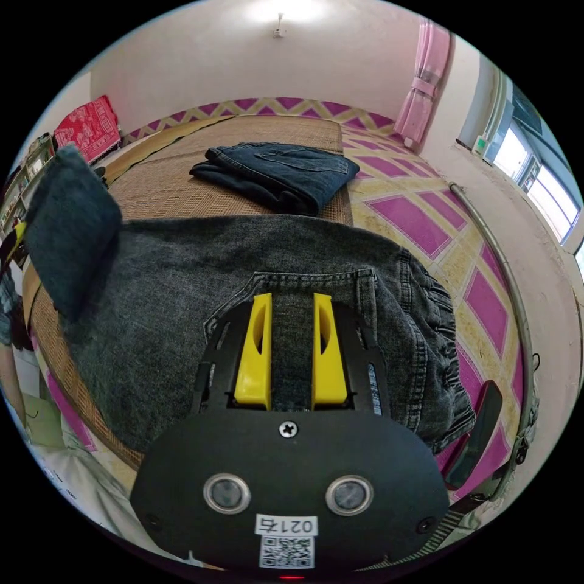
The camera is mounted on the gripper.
1. In this picture, how far from the camera is pixel column 215, row 155 in cm? Roughly is fine. Format: JSON
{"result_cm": 33}
2. what is distance of pixel column 184, row 223 to the camera
(in cm) Roughly is fine. Format: JSON
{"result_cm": 24}
3. closer to camera: pixel column 242, row 146 or pixel column 339, row 218? Format: JSON
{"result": "pixel column 339, row 218"}
4. does pixel column 232, row 245 sit closer to the lens than pixel column 333, row 160 does
Format: JSON
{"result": true}
5. Give the depth of pixel column 201, row 274 relative to the camera. (in cm) Roughly is fine. Format: JSON
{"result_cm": 21}
